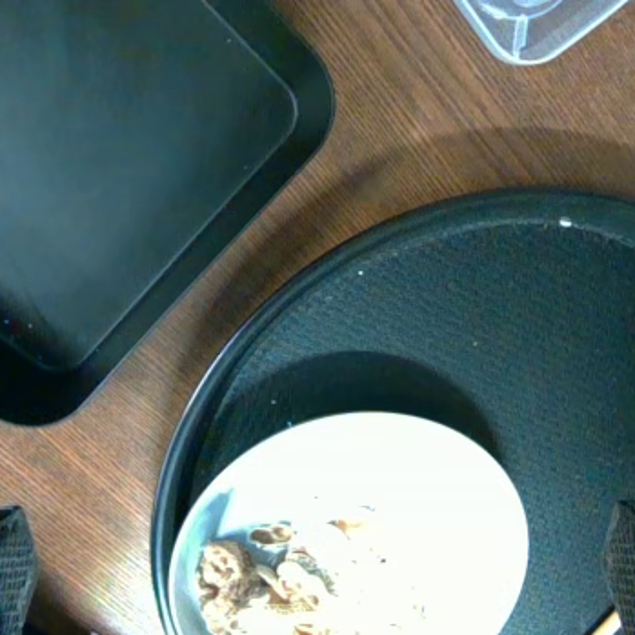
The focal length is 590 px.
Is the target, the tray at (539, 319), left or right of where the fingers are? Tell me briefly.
To line up with the tray at (539, 319), the gripper must shift right.
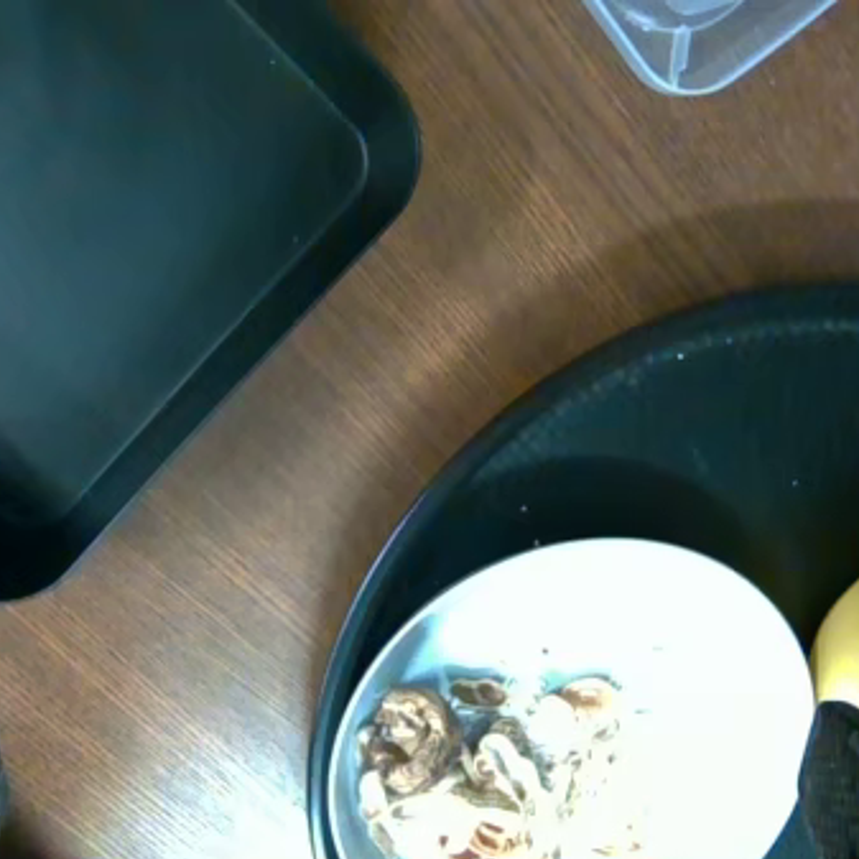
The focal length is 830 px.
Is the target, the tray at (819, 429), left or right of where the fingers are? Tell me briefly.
To line up with the tray at (819, 429), the gripper must shift right.
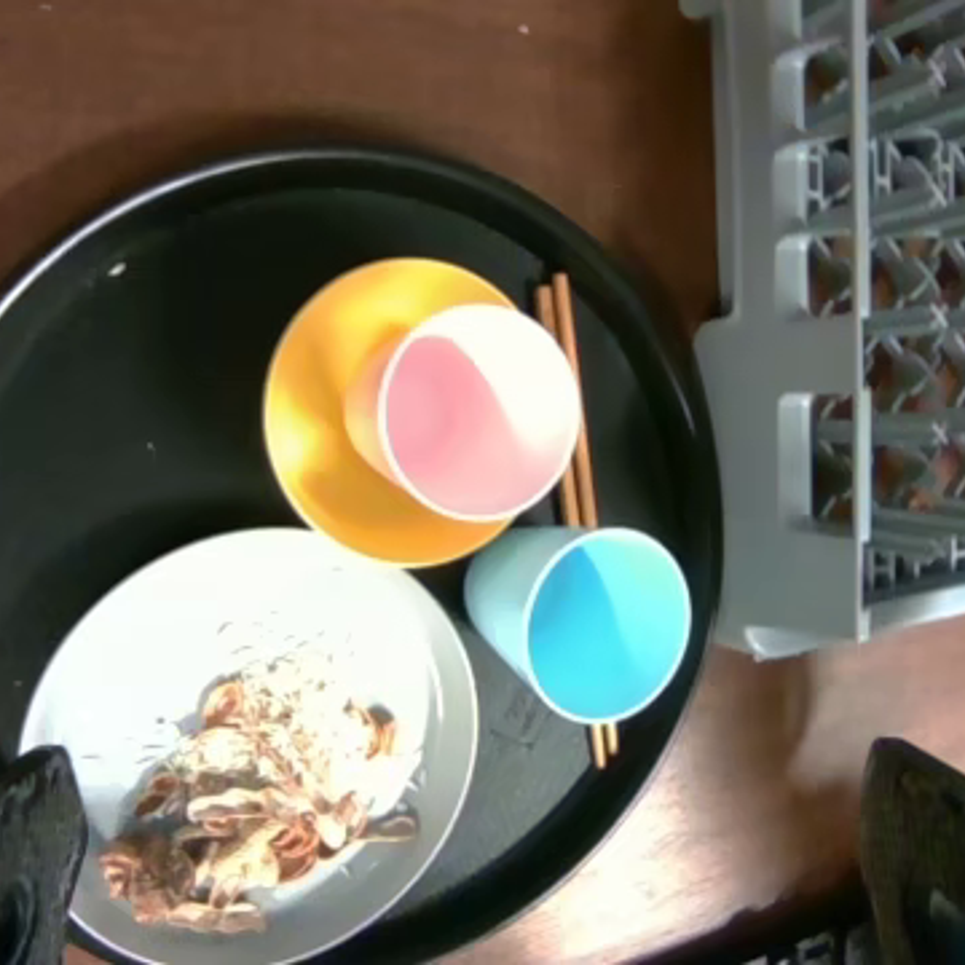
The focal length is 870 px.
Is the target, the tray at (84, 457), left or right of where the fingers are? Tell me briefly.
To line up with the tray at (84, 457), the gripper must shift left.
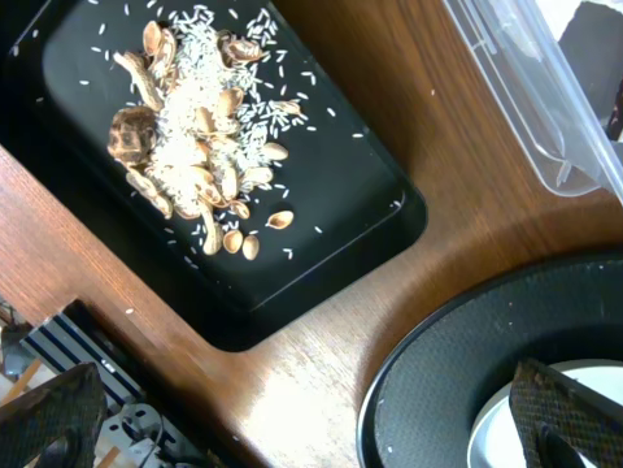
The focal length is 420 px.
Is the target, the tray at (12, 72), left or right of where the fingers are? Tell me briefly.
To line up with the tray at (12, 72), the gripper must shift left.
